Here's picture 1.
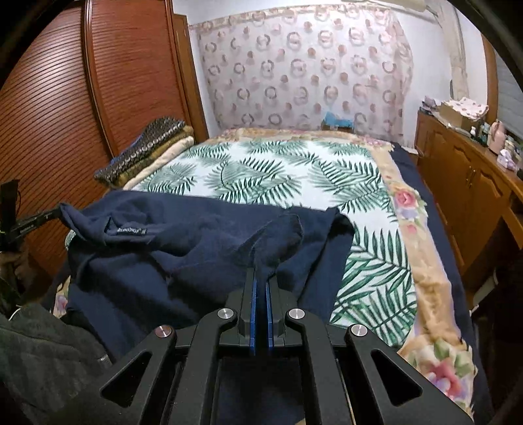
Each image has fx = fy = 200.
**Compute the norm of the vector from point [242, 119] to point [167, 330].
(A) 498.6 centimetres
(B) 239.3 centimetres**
(B) 239.3 centimetres

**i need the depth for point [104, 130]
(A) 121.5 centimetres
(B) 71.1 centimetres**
(B) 71.1 centimetres

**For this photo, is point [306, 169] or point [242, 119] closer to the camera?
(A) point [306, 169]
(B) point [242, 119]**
(A) point [306, 169]

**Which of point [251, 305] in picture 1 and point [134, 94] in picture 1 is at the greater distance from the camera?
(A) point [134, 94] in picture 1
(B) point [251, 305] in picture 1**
(A) point [134, 94] in picture 1

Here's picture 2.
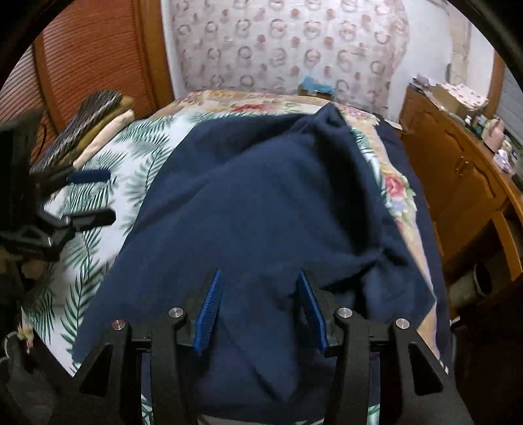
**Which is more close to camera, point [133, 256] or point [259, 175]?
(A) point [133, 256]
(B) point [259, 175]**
(A) point [133, 256]

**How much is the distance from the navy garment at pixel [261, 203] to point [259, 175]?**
2.3 centimetres.

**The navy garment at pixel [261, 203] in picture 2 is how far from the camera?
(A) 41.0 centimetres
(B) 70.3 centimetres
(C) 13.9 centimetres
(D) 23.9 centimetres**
(C) 13.9 centimetres

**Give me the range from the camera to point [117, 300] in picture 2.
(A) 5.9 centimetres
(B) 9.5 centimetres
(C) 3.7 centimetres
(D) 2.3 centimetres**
(B) 9.5 centimetres

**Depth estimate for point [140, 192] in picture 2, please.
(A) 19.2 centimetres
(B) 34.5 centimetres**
(A) 19.2 centimetres

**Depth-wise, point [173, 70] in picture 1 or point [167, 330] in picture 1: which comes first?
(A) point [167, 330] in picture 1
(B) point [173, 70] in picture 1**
(A) point [167, 330] in picture 1

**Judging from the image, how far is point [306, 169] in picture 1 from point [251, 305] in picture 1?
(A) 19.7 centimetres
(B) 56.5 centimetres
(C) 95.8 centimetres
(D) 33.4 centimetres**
(D) 33.4 centimetres

